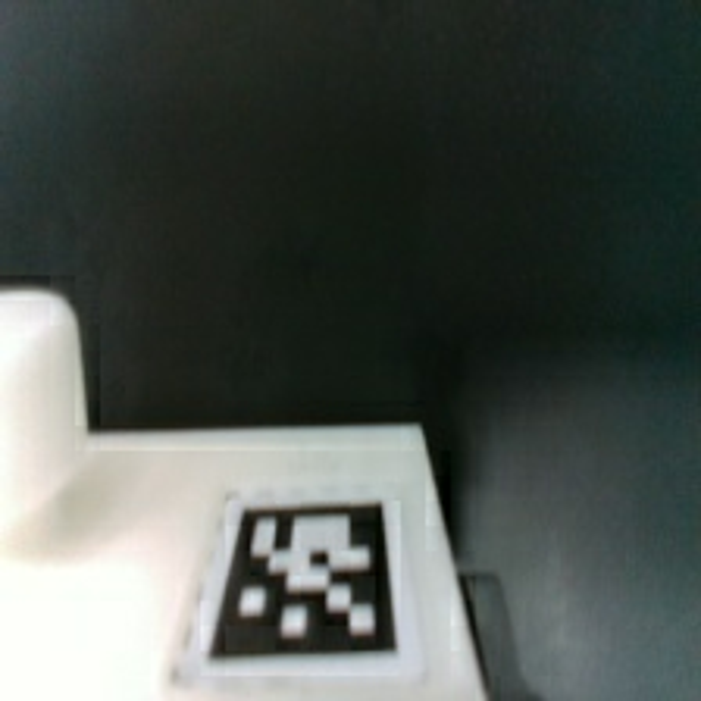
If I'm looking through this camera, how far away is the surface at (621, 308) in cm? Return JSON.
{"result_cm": 8.4}

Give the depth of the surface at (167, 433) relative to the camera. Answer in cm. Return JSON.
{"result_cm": 8.8}

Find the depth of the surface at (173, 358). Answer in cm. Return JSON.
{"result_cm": 8.6}

